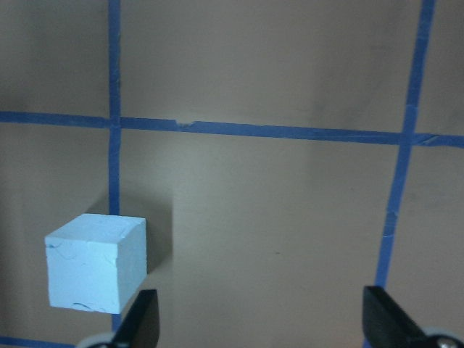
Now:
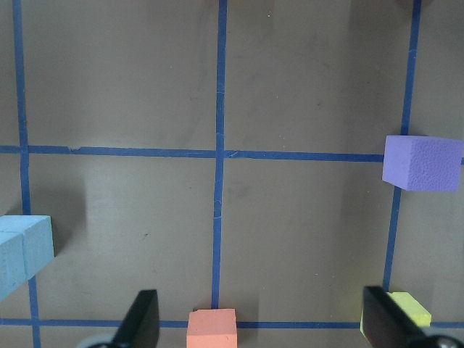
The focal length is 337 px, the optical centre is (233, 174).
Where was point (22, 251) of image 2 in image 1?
[114, 274]
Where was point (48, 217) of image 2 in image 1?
[144, 220]
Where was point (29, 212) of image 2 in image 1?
[117, 210]
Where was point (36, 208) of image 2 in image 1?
[127, 206]
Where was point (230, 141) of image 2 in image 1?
[426, 118]
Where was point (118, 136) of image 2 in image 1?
[250, 107]
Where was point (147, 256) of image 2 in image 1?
[277, 284]
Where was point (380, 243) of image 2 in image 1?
out of view
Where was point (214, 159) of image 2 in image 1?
[396, 147]
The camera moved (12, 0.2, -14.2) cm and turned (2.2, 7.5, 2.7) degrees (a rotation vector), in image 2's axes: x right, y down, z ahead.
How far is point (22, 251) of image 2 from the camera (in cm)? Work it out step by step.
In image 1: (114, 274)
Lens distortion: small
With the camera's turn undone = (114, 274) rotated by (-2.2, -7.5, -2.7) degrees = (65, 301)
Disparity in y = 301 − 251 = 50 px
Pixels from centre = 301 − 174 = 127 px
Depth = (focal length × move down − pixels from centre × move ahead) / disparity = (337 × 0.2 − 127 × (-14.2)) / 50 = (67.4 − (-1803.4)) / 50 = 1870.8 / 50 = 37.4 cm
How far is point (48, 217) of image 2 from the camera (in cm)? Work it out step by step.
In image 1: (144, 220)
Lens distortion: small
With the camera's turn undone = (144, 220) rotated by (-2.2, -7.5, -2.7) degrees = (97, 241)
Disparity in x = 97 − 48 = 49 px
Pixels from centre = 97 − 233 = -136 px
Depth = (focal length × move right − pixels from centre × move ahead) / disparity = (337 × 12 − (-136) × (-14.2)) / 49 = (4044 − 1931.2) / 49 = 2112.8 / 49 = 43.1 cm
